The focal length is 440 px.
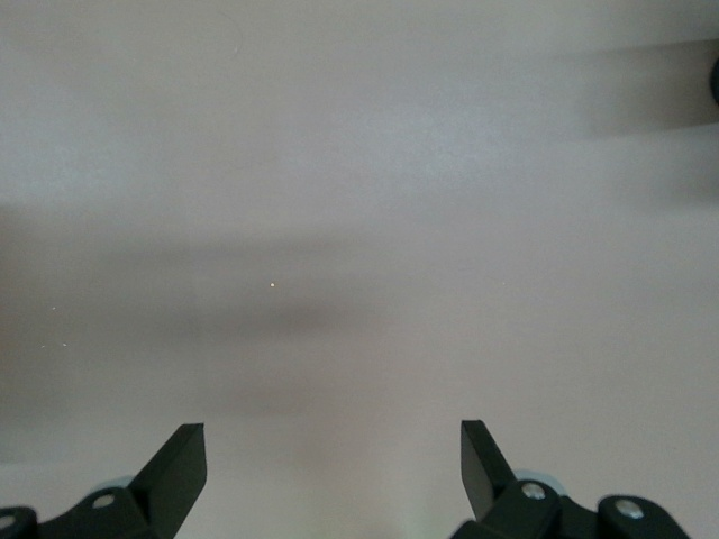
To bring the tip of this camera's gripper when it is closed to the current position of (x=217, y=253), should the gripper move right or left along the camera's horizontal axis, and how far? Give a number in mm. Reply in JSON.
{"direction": "left", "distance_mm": 188}

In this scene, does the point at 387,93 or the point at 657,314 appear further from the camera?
the point at 657,314

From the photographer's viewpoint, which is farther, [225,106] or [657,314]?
[657,314]

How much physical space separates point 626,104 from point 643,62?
0.170ft

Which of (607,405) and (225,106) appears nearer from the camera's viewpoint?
(225,106)

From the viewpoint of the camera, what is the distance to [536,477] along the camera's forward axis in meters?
0.651

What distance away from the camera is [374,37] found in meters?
0.535

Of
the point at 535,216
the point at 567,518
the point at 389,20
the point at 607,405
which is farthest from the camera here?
the point at 607,405

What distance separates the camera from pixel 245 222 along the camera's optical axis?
0.586 meters

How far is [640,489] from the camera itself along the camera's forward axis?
2.132 ft

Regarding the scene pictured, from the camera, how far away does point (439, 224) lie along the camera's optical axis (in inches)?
22.78

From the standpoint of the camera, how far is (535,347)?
0.610 metres

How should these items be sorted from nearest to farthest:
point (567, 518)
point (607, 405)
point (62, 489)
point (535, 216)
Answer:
point (567, 518) < point (535, 216) < point (607, 405) < point (62, 489)

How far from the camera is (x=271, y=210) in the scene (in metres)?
0.582

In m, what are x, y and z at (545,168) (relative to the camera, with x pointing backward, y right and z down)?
(-0.560, 0.237, -0.132)

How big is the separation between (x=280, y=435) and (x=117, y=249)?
0.354 m

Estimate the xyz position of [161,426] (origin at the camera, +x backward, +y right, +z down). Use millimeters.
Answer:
(-652, -304, 234)

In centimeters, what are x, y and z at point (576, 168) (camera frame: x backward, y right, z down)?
(-55.9, 27.7, -13.2)

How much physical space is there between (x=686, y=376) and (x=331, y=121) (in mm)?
608

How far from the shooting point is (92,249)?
0.600 metres

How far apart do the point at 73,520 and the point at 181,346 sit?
22.08 inches

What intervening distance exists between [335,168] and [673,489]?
0.687 metres

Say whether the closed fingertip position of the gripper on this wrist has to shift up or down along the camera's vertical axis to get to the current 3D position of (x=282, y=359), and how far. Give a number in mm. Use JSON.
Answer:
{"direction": "down", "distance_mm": 68}

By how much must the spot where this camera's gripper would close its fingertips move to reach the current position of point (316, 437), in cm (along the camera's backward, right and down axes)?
(-48.5, -5.8, 18.9)

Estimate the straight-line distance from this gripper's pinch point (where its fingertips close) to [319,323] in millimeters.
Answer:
452

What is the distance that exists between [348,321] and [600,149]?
0.399 m

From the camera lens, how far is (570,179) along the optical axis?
56.1 cm
